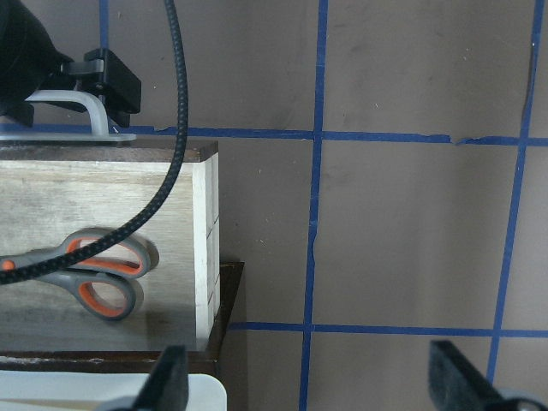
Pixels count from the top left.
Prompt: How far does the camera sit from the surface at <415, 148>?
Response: 461 millimeters

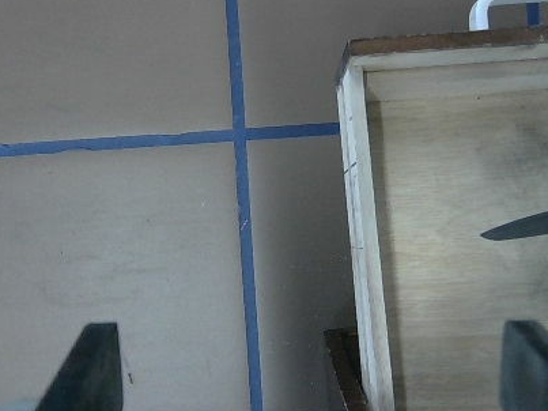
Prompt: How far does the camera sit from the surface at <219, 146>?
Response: 512 millimeters

